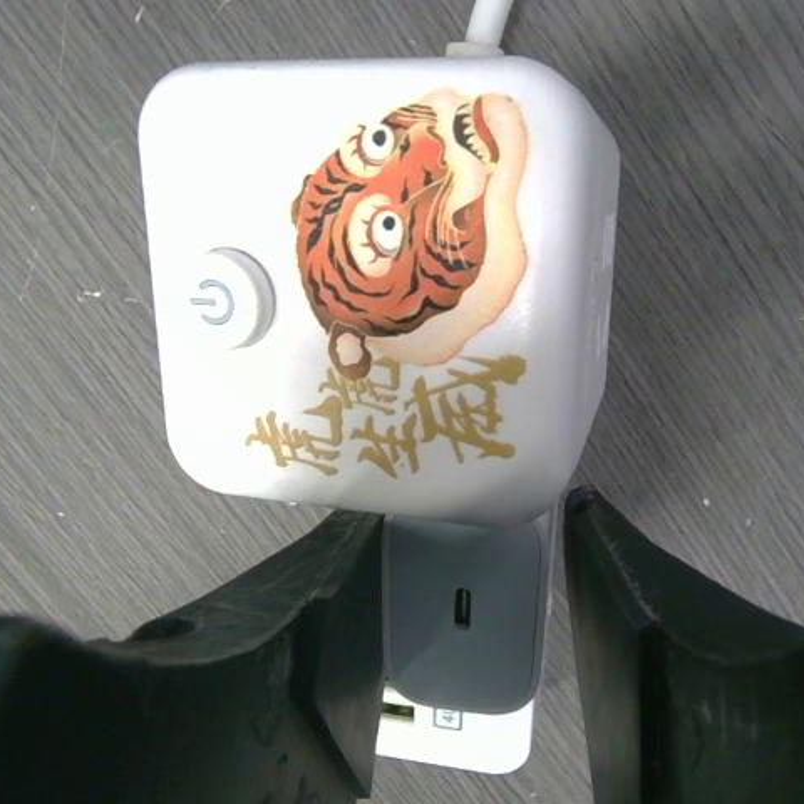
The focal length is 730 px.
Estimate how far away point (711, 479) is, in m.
0.181
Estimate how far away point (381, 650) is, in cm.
12.2
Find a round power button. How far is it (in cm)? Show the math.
Position in the image: (230, 300)
Edge pixels: (227, 248), (227, 349)
Span in pixels = 349 - 248 = 101 px
Real span ≈ 1.2 cm
Distance from the camera = focal length × real span / span in pixels = 730 × 1.2 / 101 = 8.7 cm
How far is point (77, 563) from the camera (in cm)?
22.6
